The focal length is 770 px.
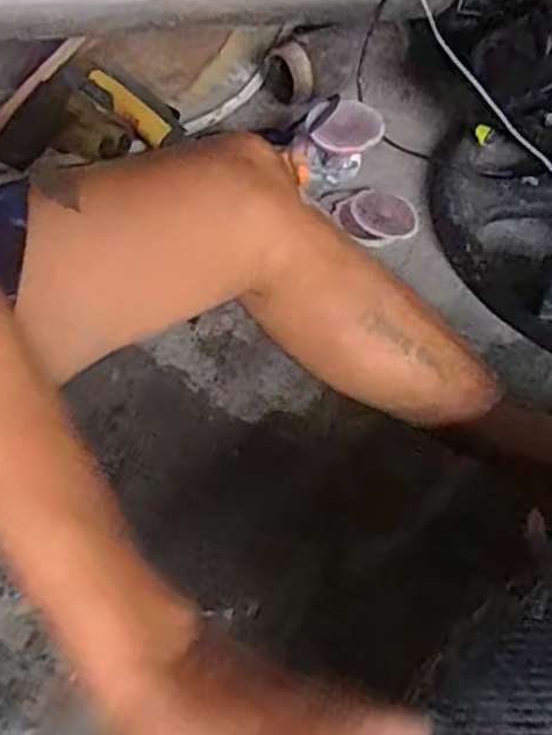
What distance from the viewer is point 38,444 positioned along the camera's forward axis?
0.364 m

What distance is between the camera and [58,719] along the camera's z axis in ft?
2.189

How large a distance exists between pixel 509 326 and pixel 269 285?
0.441 metres

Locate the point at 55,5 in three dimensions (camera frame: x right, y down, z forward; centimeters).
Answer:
(-27.4, -45.0, 91.0)

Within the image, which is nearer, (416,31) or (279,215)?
(279,215)

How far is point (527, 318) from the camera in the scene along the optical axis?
921 millimetres

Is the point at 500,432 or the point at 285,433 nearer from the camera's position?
the point at 500,432

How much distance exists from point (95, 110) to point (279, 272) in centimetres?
57.2

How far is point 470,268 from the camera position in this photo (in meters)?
0.975

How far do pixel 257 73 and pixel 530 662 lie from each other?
942 millimetres

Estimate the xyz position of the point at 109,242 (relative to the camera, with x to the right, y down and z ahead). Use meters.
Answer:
(-0.119, -0.090, 0.543)

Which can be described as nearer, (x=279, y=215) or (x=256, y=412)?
(x=279, y=215)

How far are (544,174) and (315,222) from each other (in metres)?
0.573

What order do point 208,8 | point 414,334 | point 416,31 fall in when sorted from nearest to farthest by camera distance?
point 414,334 → point 208,8 → point 416,31

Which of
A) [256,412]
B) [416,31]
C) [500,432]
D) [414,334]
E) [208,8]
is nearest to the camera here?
[414,334]

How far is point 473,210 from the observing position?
103.4 centimetres

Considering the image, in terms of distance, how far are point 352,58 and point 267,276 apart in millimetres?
632

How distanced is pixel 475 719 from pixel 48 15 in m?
0.888

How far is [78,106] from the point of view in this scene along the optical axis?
3.313 feet

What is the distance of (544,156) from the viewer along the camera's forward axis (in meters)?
1.032

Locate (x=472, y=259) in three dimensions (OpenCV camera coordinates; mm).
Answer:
(246, -136, 971)

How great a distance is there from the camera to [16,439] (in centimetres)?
36.3

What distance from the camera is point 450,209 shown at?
1002 millimetres
